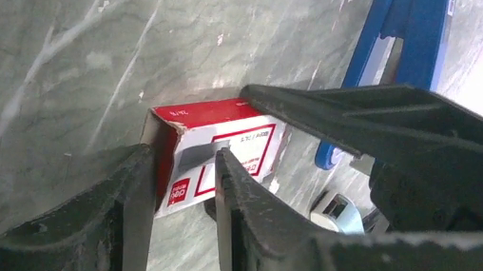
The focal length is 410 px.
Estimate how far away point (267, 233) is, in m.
0.071
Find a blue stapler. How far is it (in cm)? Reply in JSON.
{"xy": [404, 33], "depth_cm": 24.1}
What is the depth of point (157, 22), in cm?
12.7
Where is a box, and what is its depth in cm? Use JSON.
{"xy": [188, 129], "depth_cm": 14.0}
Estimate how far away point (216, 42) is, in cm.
15.3
